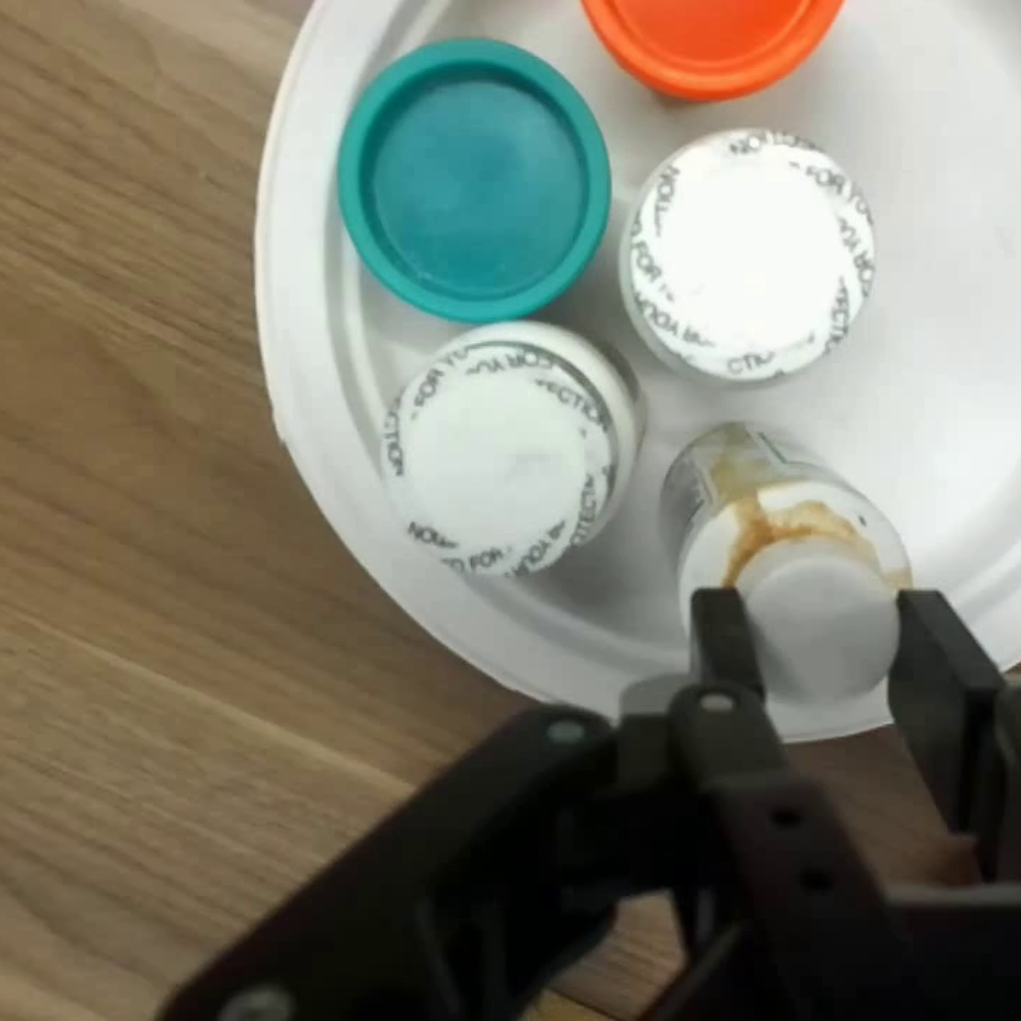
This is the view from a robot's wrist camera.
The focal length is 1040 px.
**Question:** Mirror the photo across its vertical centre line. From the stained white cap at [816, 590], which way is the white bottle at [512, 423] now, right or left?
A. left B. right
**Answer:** B

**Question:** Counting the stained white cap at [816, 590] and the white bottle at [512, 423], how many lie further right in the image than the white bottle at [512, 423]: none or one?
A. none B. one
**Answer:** B

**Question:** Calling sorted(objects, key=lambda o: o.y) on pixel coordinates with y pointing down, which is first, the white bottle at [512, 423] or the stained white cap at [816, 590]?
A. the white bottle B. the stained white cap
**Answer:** A

